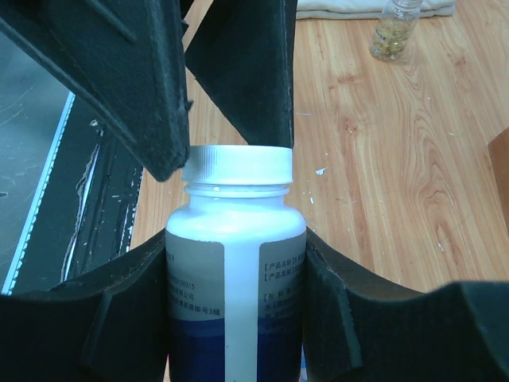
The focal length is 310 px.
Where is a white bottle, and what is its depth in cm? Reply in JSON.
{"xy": [235, 270], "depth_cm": 8.9}
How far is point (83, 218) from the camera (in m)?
0.363
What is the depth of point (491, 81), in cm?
45.5
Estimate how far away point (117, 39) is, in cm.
8.0
